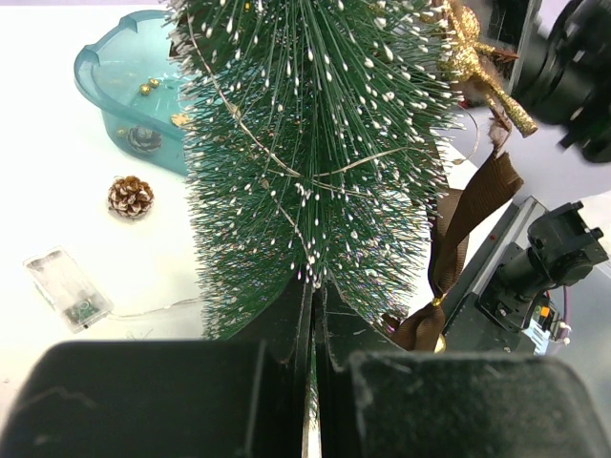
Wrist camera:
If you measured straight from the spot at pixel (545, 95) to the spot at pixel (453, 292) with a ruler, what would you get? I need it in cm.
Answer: 31.0 centimetres
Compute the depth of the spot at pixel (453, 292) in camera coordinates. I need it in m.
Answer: 0.532 metres
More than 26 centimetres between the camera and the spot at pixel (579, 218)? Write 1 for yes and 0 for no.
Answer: 1
